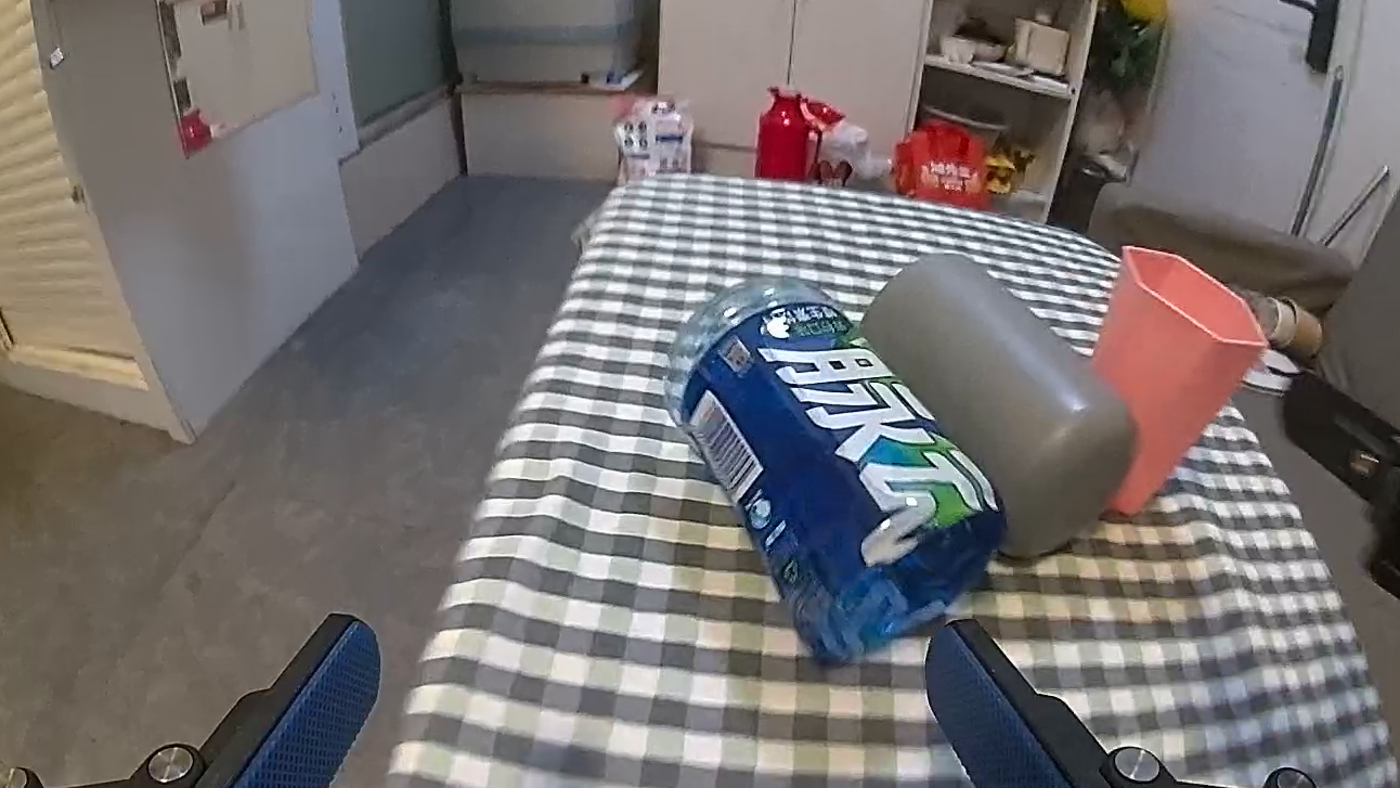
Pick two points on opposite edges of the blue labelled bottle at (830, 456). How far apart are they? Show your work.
Real size ≈ 5.9 cm
Opposite edges: (739, 510), (921, 404)
Apparent size = √((921 - 739)² + (510 - 404)²) = 211 px
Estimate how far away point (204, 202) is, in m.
0.902
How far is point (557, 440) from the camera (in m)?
0.255
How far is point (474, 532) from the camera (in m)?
0.222
